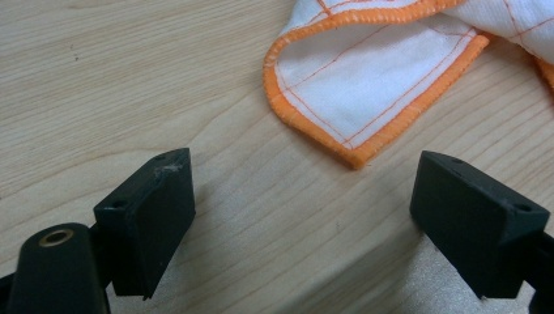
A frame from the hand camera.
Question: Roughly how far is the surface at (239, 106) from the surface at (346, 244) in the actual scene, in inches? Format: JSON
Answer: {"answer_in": 2.8}

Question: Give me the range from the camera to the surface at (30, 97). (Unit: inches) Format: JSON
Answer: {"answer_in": 4.9}

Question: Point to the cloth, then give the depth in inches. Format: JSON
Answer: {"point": [365, 84], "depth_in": 5.0}

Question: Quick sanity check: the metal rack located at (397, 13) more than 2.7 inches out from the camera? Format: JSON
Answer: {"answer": null}

